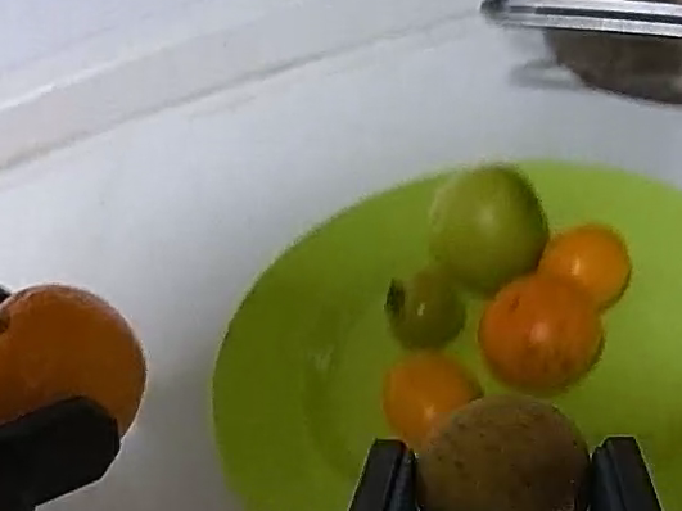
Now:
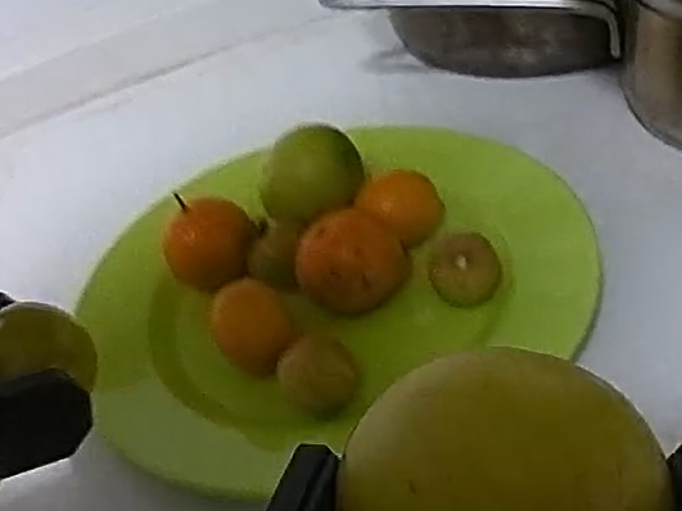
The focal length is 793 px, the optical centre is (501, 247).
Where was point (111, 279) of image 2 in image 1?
[256, 322]
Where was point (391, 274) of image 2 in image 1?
[587, 349]
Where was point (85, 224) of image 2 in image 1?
[210, 247]
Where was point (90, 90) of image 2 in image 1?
[205, 85]
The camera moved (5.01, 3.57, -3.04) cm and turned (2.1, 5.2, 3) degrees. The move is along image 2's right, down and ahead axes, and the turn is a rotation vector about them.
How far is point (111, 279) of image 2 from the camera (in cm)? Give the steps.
Same point in image 1: (256, 322)
Lens distortion: too large to triangulate
Estimated depth ≈ 32.5 cm
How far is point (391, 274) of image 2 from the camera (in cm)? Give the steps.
Same point in image 1: (587, 349)
Lens distortion: small
Corrected for the turn = (587, 349) rotated by (-2.1, -5.2, -3) degrees = (521, 375)
Parallax in x = 521 - 391 = 130 px
Pixels from centre = 521 - 501 = 20 px
Depth = (focal length × move right - pixels from centre × move ahead) / parallax = (793 × 5.01 - 20 × (-3.04)) / 130 = (3972.93 - (-60.8)) / 130 = 4033.73 / 130 = 31.0 cm
